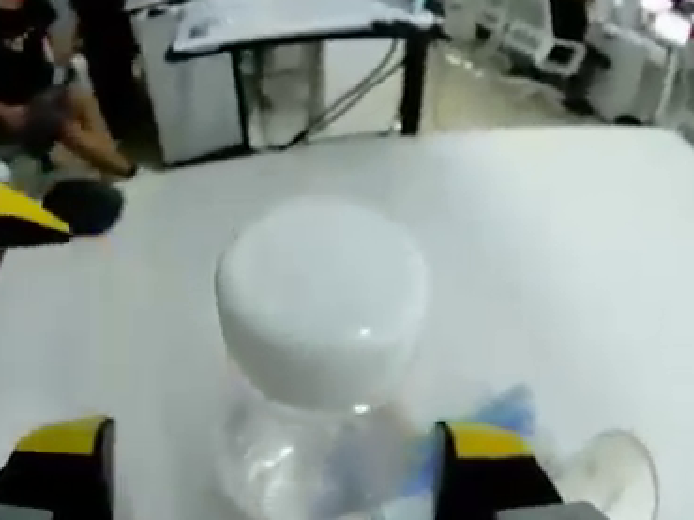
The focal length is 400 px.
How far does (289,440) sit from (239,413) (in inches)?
1.34

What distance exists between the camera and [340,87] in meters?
1.763

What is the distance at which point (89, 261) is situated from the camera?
287 mm

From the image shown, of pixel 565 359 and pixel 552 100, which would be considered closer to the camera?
pixel 565 359

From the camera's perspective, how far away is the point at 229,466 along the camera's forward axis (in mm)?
189

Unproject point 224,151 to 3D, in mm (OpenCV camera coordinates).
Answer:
(-550, -501, 1709)

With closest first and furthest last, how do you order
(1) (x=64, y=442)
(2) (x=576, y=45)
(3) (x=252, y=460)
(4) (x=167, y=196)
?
(1) (x=64, y=442) < (3) (x=252, y=460) < (4) (x=167, y=196) < (2) (x=576, y=45)

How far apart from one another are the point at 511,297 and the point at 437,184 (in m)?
0.150

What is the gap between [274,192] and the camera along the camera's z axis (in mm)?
369

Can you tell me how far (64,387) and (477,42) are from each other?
4432 mm

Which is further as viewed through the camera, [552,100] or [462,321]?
[552,100]

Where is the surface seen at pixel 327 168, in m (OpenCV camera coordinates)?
(-0.019, -0.095, 0.404)

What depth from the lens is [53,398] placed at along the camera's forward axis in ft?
0.643

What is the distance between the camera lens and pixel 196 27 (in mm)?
343

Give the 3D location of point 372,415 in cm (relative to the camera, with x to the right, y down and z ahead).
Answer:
(1.7, 9.0, 22.0)

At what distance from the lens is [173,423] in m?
0.203

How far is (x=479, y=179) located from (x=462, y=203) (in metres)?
0.056

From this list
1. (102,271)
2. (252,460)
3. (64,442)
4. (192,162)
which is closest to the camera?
(64,442)

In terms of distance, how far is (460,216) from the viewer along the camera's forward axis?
1.176ft

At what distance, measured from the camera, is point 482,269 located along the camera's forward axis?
312 millimetres

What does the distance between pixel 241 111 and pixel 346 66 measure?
57.7 cm

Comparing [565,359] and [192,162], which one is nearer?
[565,359]

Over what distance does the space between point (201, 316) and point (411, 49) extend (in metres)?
0.481
